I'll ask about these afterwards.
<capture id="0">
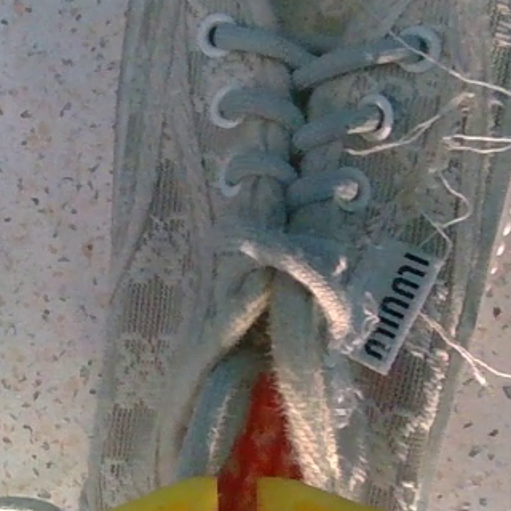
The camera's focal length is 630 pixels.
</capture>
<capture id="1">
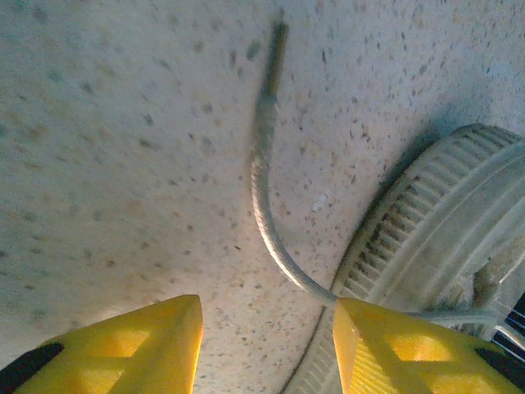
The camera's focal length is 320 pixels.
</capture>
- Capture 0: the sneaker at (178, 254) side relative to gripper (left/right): Left.
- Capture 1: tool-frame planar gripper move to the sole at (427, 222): 0.07 meters right / 0.00 meters up.
